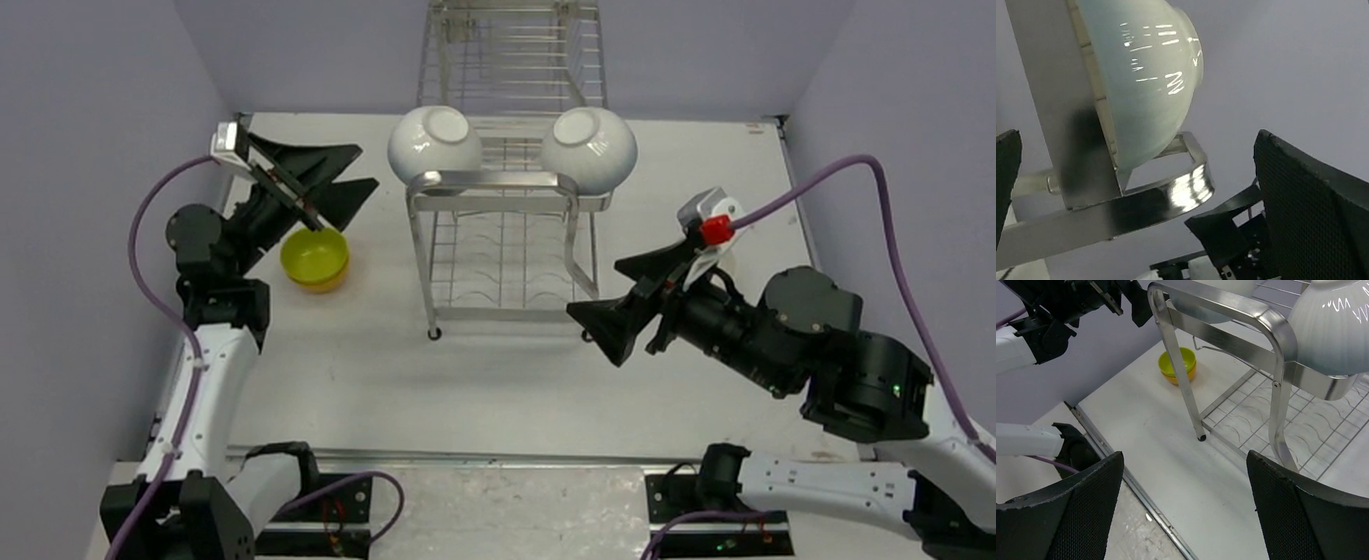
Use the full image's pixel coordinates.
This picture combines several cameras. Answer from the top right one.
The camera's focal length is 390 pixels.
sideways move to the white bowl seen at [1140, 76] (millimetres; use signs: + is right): 2
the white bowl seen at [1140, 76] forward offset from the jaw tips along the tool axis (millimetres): 40
